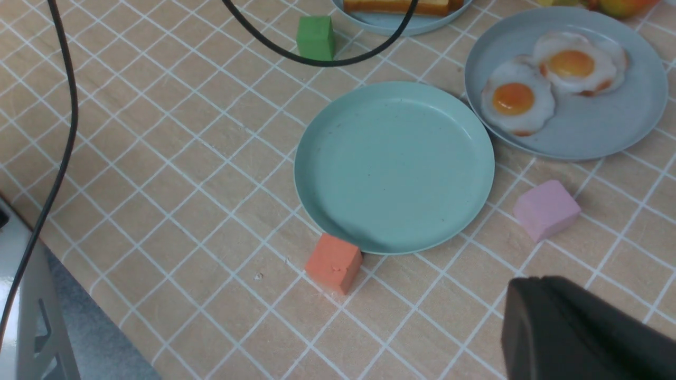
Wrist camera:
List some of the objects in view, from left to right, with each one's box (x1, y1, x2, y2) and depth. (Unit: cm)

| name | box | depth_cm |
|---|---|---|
| green plate | [294, 82, 494, 255] | 46.6 |
| green block | [296, 16, 335, 61] | 51.2 |
| orange block | [305, 233, 362, 295] | 39.8 |
| gray plate | [332, 0, 473, 36] | 54.7 |
| gray plate | [465, 7, 668, 161] | 45.9 |
| fried egg | [481, 55, 555, 137] | 47.1 |
| pink block | [513, 180, 581, 242] | 39.4 |
| fried egg | [533, 32, 626, 96] | 46.7 |
| fried egg | [595, 40, 629, 94] | 48.0 |

